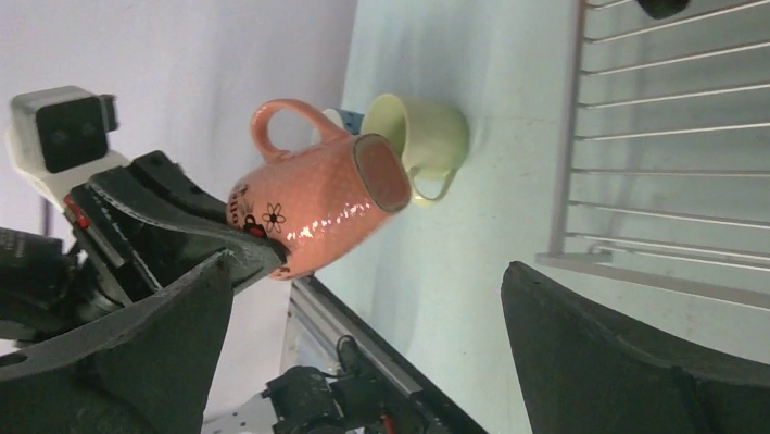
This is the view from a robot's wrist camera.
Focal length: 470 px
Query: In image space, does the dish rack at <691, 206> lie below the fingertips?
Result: No.
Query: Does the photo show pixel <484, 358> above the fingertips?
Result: No.
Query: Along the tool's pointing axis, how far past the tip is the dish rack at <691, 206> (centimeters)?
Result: 12.6 cm.
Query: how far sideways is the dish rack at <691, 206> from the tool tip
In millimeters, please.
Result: Right: 224 mm.
